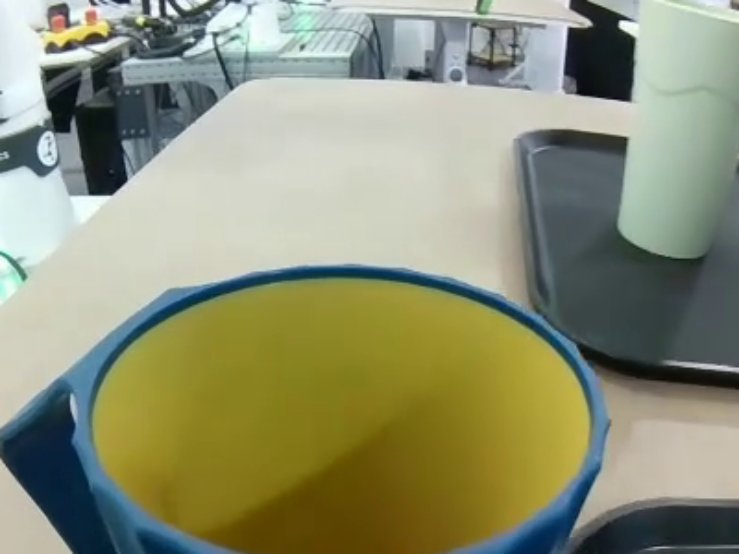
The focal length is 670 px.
sensor-to-pixel (534, 442) distance:
0.107 m
pixel (148, 32) distance from viewpoint:
1.743 m
pixel (549, 10) range from camera:
1.557 m
distance to pixel (568, 161) minus distance to pixel (617, 274):
0.159 m
depth at pixel (666, 471):
0.249 m
pixel (204, 373) depth (from camera):
0.115 m
pixel (666, 471)–pixel (549, 10) distance:
1.547 m
